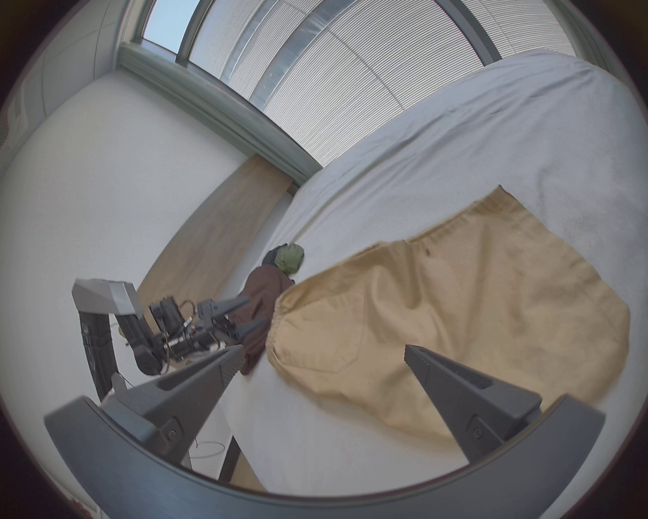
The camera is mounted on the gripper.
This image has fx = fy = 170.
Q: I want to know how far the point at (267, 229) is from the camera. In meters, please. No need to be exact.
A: 1.18
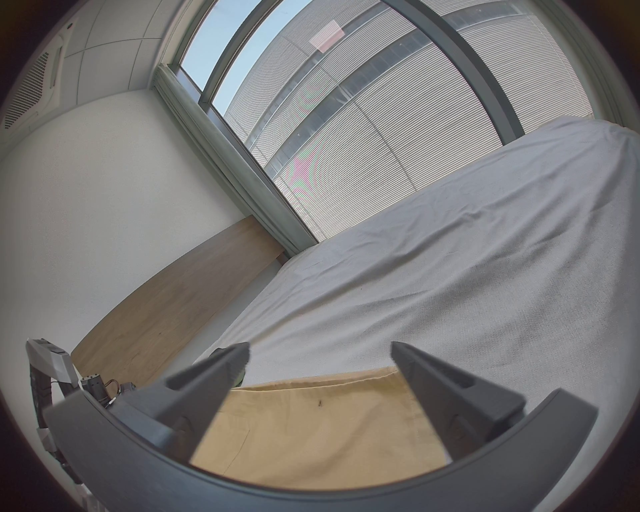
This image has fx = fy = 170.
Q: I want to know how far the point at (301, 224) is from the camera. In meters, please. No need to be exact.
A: 1.24
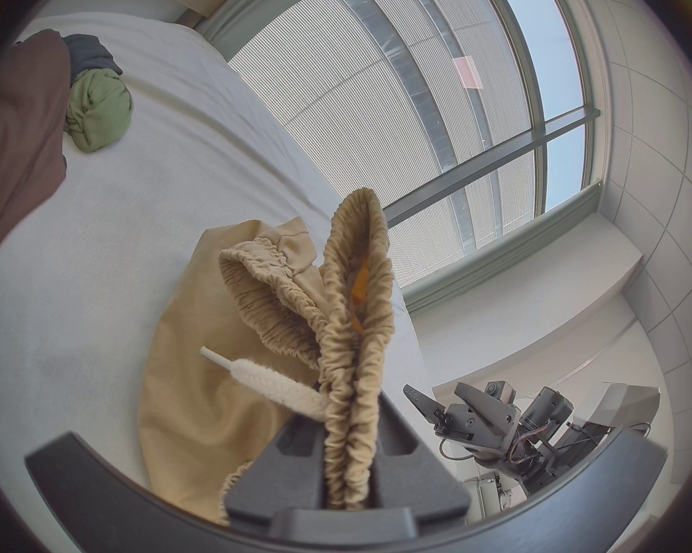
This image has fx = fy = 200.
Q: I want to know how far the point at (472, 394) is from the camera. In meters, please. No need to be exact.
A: 0.14
